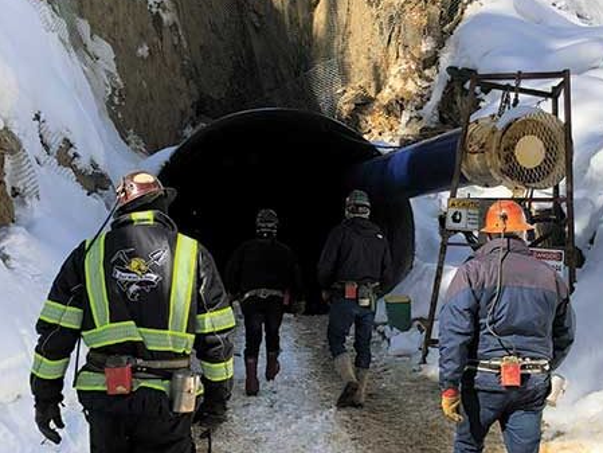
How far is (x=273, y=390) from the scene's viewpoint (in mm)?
7687

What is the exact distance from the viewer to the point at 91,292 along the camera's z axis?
12.0ft

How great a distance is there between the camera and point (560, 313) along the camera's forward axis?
437cm

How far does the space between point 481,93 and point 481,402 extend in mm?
9744

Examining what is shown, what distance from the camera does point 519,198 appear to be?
7642 millimetres

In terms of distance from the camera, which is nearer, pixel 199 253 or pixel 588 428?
pixel 199 253

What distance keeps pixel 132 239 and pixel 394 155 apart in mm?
6053

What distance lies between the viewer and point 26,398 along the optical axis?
503cm

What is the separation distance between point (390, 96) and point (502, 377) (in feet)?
39.4

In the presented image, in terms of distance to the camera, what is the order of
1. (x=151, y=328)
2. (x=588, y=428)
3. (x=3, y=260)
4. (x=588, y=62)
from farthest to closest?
(x=588, y=62) → (x=3, y=260) → (x=588, y=428) → (x=151, y=328)

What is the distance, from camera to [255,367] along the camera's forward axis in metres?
7.45

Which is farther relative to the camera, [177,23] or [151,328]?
[177,23]

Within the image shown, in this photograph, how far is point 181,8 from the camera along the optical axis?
1781 centimetres

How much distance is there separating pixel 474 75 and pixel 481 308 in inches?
160

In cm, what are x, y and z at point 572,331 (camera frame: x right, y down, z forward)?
(150, 58, 445)

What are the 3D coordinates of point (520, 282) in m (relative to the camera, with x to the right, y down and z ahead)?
(1.13, 0.29, 4.18)

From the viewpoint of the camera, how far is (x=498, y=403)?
4.21m

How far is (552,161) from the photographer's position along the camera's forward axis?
20.9 feet

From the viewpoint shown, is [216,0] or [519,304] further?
[216,0]

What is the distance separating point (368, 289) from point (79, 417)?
2.90 m

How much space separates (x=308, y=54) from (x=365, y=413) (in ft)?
41.4

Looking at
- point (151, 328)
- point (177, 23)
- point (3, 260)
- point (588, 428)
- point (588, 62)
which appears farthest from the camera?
point (177, 23)

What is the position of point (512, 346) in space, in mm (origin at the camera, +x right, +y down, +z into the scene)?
(1089, 617, 4177)
